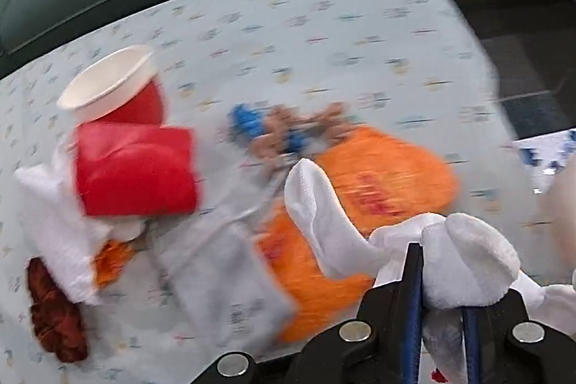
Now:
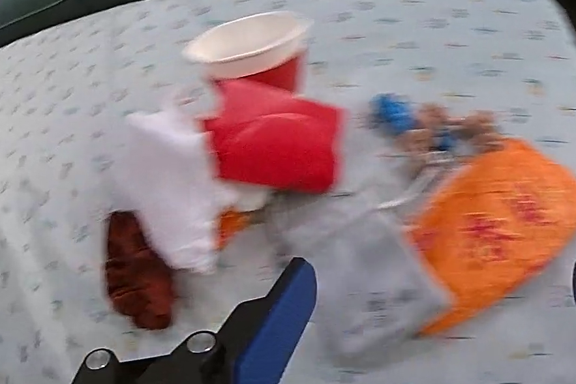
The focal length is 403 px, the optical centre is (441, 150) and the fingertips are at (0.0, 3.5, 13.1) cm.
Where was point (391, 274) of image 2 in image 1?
[246, 286]
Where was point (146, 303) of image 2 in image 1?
[61, 339]
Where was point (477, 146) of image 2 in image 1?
[329, 140]
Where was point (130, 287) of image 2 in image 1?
[48, 326]
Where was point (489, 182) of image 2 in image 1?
[330, 178]
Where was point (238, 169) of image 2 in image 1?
[100, 206]
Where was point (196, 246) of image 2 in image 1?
[80, 281]
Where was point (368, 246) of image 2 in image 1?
[225, 260]
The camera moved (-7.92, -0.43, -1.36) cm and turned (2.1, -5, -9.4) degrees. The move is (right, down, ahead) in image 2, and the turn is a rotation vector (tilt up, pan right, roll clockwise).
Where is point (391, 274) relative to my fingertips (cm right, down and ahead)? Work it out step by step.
Same point in image 1: (246, 286)
Lens distortion: too large to triangulate
Estimated depth ≈ 22.4 cm
Right of the camera ≈ -2.9 cm
Down from the camera ≈ 7.2 cm
From the fingertips = (right, down, depth) - fingertips = (-2.9, 7.2, 22.4) - (0.0, 3.5, 13.1) = (-2.9, 3.7, 9.3) cm
Would the fingertips close on that exact spot? no
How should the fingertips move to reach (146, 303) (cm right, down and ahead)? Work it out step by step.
Same point in image 1: (61, 339)
Lens distortion: too large to triangulate
Estimated depth ≈ 19.2 cm
Right of the camera ≈ -18.9 cm
Down from the camera ≈ 9.7 cm
From the fingertips = (right, down, depth) - fingertips = (-18.9, 9.7, 19.2) - (0.0, 3.5, 13.1) = (-18.9, 6.2, 6.1) cm
Would the fingertips close on that exact spot? no
